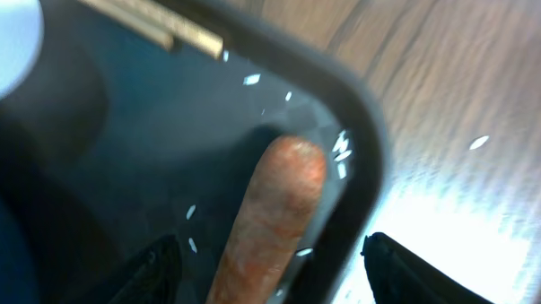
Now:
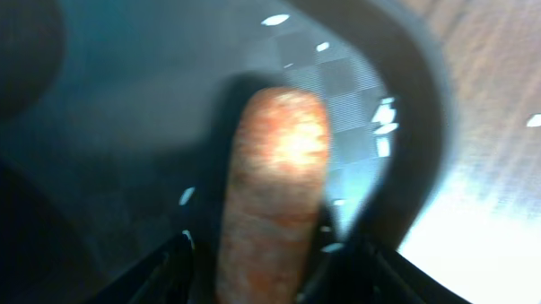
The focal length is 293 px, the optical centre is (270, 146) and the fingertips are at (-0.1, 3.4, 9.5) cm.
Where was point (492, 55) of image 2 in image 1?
[432, 91]
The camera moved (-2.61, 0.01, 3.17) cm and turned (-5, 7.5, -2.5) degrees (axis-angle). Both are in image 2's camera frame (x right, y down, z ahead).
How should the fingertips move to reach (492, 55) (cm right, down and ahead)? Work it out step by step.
Same point in image 1: (432, 91)
Lens distortion: small
Corrected for the turn = (432, 91) rotated by (5, -7.5, 2.5) degrees = (390, 74)
Parallax in x = 390 - 492 = -102 px
Pixels from centre = 390 - 270 = 120 px
Depth = (focal length × move right - pixels from centre × move ahead) / parallax = (293 × (-2.61) - 120 × 3.17) / (-102) = (-764.73 - 380.4) / (-102) = -1145.13 / (-102) = 11.2 cm
Right of the camera = (x - centre x) × depth / focal length = (492 - 270) × 11.2 / 293 = 8.5 cm
Down from the camera = (y - centre y) × depth / focal length = (55 - 146) × 11.2 / 293 = -3.5 cm
From the fingertips = (right, down, depth) - fingertips = (8.5, -3.5, 11.2) - (-0.1, 3.4, 9.5) = (8.6, -6.9, 1.7) cm
If I closed now, would that point be between the fingertips? no
